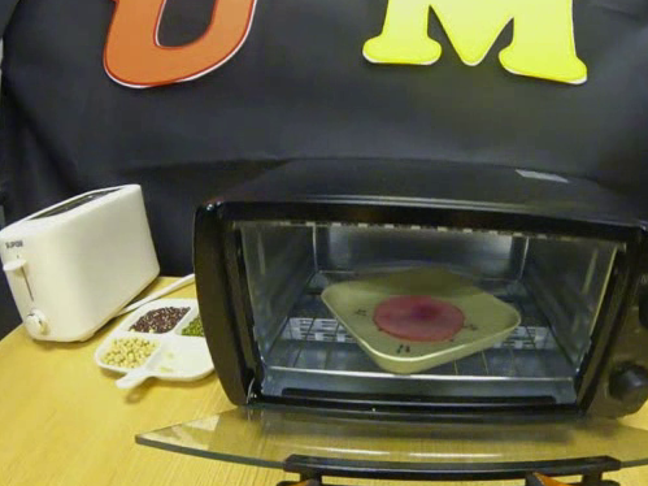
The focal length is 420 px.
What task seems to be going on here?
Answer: A robot or hand-held gripper seems to be putting food in an oven or taking it out.
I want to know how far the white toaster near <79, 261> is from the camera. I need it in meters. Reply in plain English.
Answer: The depth is 0.414 m.
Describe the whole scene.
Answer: A black oven stands on a light wooden surface with its glass door open and a gold-coloured tray with a round red item inside. To its left are a white toaster and a white divided dish holding small beans or grains in different colours. Behind them is a dark backdrop with large orange and yellow letter shapes, and parts of a gripper show at the bottom edge.
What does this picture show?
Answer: An open black countertop oven with a squarish, gold-coloured tray holding a round red item inside, next to a white toaster on a wooden surface.
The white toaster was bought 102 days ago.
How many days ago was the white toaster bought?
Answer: It was bought 102 days ago.
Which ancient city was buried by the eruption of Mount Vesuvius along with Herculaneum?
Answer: Pompeii
